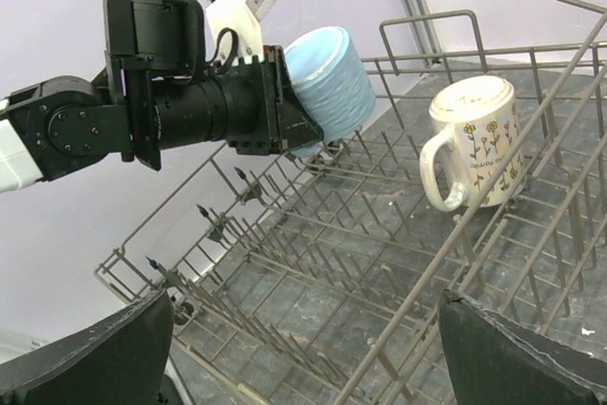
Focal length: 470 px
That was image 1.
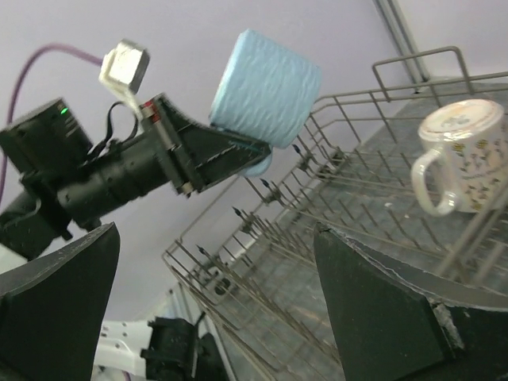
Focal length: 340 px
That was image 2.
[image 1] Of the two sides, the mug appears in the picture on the right.
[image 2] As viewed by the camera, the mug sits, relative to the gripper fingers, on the right.
